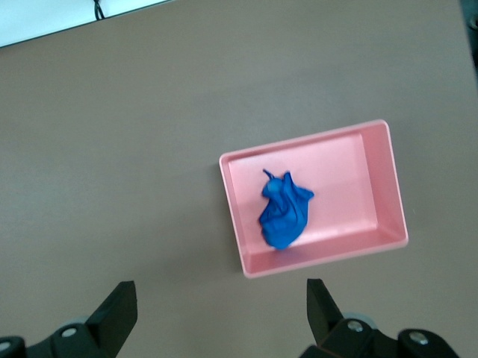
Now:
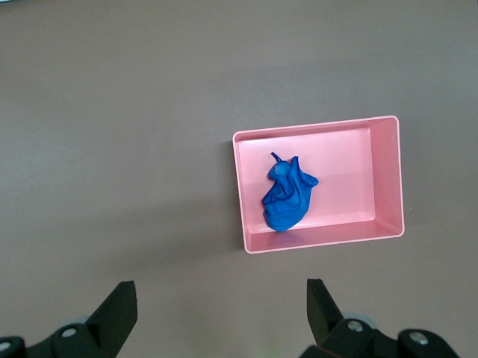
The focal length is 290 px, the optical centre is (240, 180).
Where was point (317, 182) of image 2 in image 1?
[312, 195]
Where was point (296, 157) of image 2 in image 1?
[288, 173]
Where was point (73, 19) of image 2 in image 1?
[53, 58]
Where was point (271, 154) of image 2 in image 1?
[263, 171]
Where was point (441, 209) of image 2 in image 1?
[446, 209]
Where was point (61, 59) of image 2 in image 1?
[45, 99]
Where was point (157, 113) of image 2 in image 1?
[144, 142]
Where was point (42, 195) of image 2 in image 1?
[38, 235]
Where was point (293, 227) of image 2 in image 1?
[293, 243]
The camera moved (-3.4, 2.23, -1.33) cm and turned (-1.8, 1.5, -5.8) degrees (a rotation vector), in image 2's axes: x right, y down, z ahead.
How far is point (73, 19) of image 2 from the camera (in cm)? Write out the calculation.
In image 1: (53, 58)
Lens distortion: small
Corrected for the turn = (53, 58) rotated by (1.8, -1.5, 5.8) degrees = (53, 26)
Disparity in x = 53 - 73 = -20 px
Pixels from centre = 53 - 240 = -187 px
Depth = (focal length × move right - pixels from centre × move ahead) / disparity = (290 × (-3.4) - (-187) × (-1.33)) / (-20) = (-986 - 248.71) / (-20) = -1234.71 / (-20) = 61.7 cm
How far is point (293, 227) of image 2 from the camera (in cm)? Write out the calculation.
In image 1: (293, 243)
Lens distortion: small
Corrected for the turn = (293, 243) rotated by (1.8, -1.5, 5.8) degrees = (279, 238)
Disparity in x = 279 - 293 = -14 px
Pixels from centre = 279 - 240 = 39 px
Depth = (focal length × move right - pixels from centre × move ahead) / disparity = (290 × (-3.4) - 39 × (-1.33)) / (-14) = (-986 - (-51.87)) / (-14) = -934.13 / (-14) = 66.7 cm
